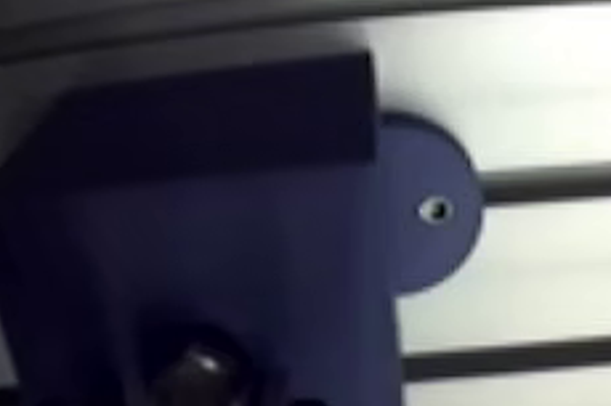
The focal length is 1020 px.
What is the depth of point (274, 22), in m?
0.228
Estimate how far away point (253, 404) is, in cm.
16.7
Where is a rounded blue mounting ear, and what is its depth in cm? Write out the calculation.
Location: (426, 163)
Edge pixels: (426, 120), (438, 279)
Span in pixels = √((438 - 426)² + (279 - 120)²) = 159 px
Actual span ≈ 3.9 cm
Depth = focal length × actual span / span in pixels = 1020 × 3.9 / 159 = 25.0 cm
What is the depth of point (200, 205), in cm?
16.9
